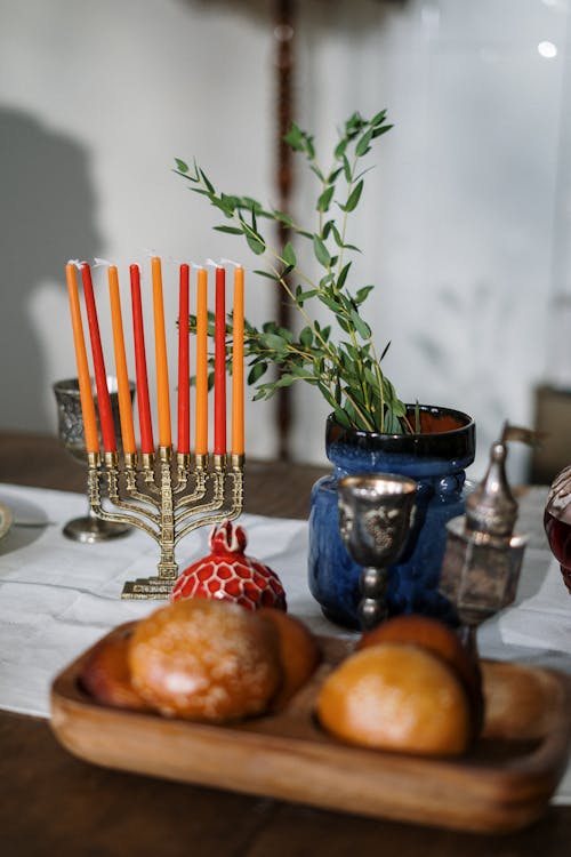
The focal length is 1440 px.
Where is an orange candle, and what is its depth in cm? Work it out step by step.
Pixel: (81, 362)
Edge pixels: (70, 262), (93, 451)
Span in pixels = √((93 − 70)² + (451 − 262)²) = 190 px
Real span ≈ 11.5 cm
Depth = focal length × real span ÷ span in pixels = 1440 × 11.5 ÷ 190 = 87.2 cm
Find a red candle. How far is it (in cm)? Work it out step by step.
Pixel: (98, 365)
Edge pixels: (85, 262), (110, 451)
Span in pixels = √((110 − 85)² + (451 − 262)²) = 191 px
Real span ≈ 11.5 cm
Depth = focal length × real span ÷ span in pixels = 1440 × 11.5 ÷ 191 = 86.7 cm
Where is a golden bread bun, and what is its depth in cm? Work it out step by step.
Pixel: (396, 702)
Edge pixels: (322, 687), (469, 717)
Span in pixels = √((469 − 322)² + (717 − 687)²) = 150 px
Real span ≈ 6.7 cm
Depth = focal length × real span ÷ span in pixels = 1440 × 6.7 ÷ 150 = 64.3 cm
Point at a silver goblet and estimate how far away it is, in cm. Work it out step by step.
Pixel: (79, 453)
Edge pixels: (77, 378), (94, 542)
Span in pixels = √((94 − 77)² + (542 − 378)²) = 165 px
Real span ≈ 11.4 cm
Depth = focal length × real span ÷ span in pixels = 1440 × 11.4 ÷ 165 = 99.5 cm
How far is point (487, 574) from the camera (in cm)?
71.0
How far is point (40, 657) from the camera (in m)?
0.807
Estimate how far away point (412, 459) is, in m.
0.804
